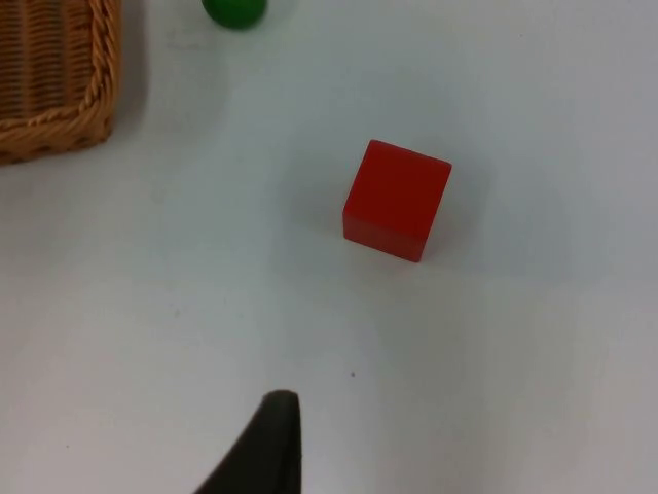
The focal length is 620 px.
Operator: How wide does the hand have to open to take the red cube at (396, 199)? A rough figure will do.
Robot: about 5 centimeters
